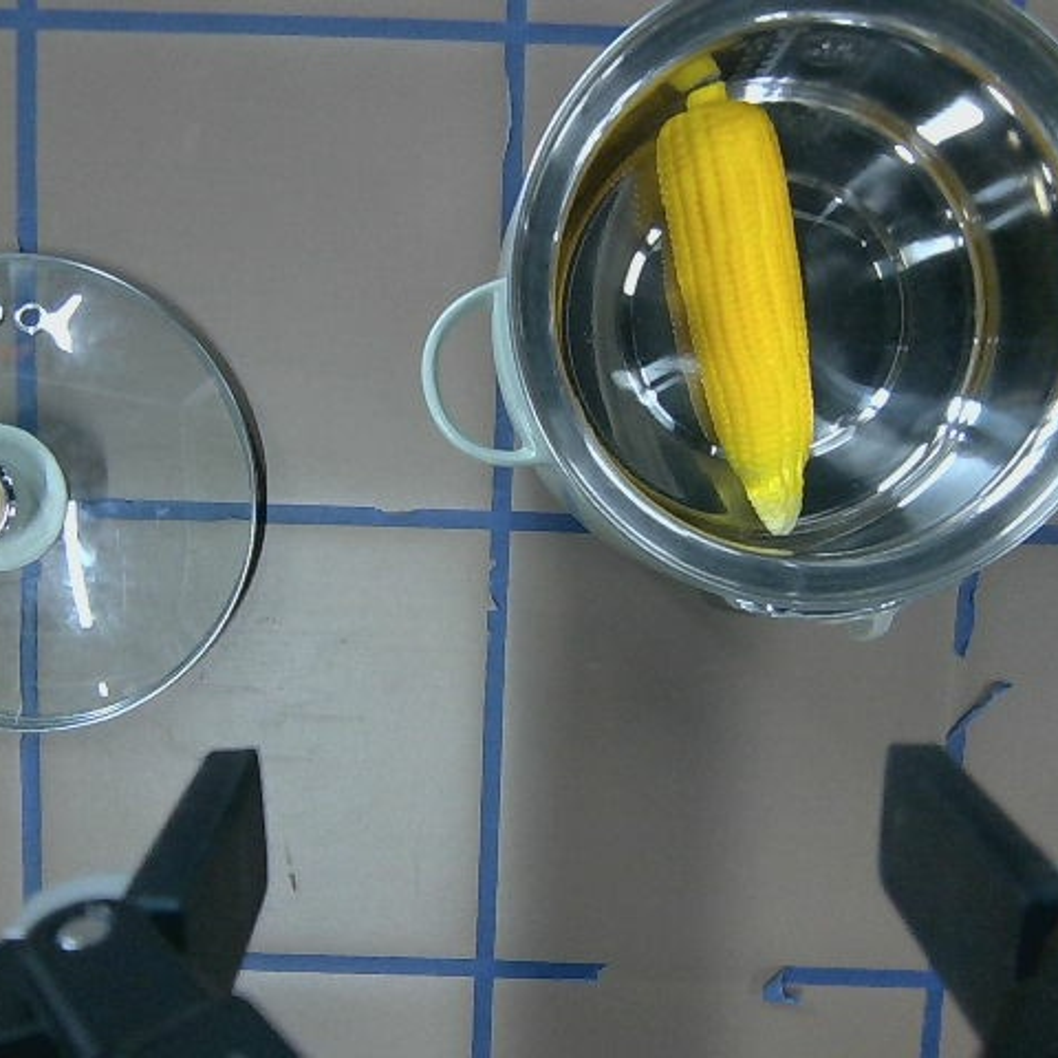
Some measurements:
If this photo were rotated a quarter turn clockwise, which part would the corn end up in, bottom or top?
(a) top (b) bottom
b
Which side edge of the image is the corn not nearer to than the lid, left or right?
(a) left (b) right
a
